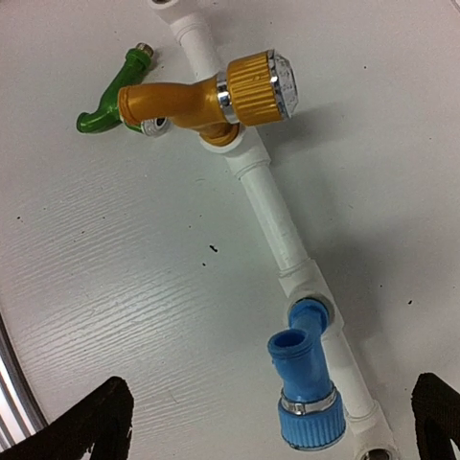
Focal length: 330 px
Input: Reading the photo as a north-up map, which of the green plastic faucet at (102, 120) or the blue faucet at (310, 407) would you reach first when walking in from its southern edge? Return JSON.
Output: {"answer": "the blue faucet"}
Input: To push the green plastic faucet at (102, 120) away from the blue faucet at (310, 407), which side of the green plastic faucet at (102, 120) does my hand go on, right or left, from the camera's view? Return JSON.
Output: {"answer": "right"}
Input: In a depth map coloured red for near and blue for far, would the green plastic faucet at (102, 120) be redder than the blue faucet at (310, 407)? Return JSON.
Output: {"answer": "no"}
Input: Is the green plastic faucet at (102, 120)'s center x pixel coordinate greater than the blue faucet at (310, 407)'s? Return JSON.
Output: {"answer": "no"}
